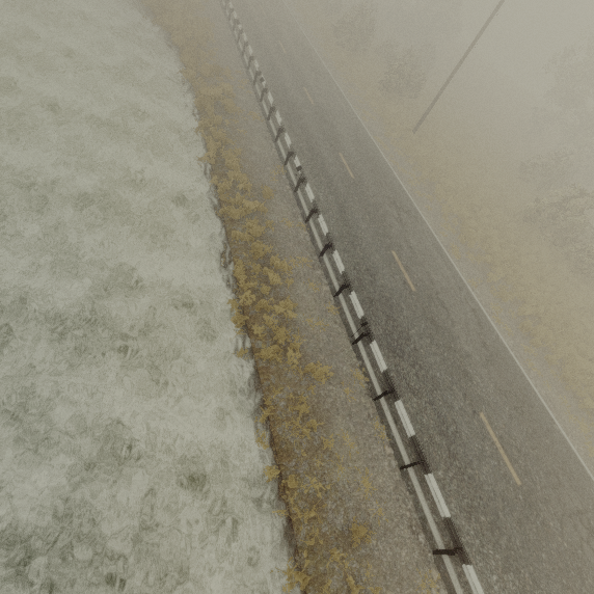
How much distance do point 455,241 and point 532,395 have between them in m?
8.54

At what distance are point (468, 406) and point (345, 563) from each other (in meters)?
6.52

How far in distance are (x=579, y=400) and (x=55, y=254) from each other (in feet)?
66.9

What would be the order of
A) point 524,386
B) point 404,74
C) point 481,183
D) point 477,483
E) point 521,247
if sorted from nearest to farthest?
point 477,483
point 524,386
point 521,247
point 481,183
point 404,74

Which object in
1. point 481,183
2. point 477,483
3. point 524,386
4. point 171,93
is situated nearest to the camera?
point 477,483

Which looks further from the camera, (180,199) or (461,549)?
(180,199)

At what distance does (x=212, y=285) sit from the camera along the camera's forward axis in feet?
39.1

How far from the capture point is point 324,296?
12.7 meters

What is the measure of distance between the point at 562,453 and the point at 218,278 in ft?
45.2

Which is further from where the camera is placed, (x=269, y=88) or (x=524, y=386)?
(x=269, y=88)

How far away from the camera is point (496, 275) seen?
17.0 m

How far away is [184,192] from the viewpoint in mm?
14066

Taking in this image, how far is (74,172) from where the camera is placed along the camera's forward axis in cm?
1280

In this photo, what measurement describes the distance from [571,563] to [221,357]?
11.7 m

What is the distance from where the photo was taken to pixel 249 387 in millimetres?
10149

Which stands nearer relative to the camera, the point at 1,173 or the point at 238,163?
the point at 1,173

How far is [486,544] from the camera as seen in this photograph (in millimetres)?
9303

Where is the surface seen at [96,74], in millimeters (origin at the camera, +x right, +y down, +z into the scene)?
(-10407, -11568, 16846)

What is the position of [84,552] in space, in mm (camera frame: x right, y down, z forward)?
(-4488, 5396, 7243)

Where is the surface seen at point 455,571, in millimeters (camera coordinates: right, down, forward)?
(4050, 6999, 8738)

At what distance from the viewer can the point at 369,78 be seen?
2830 cm
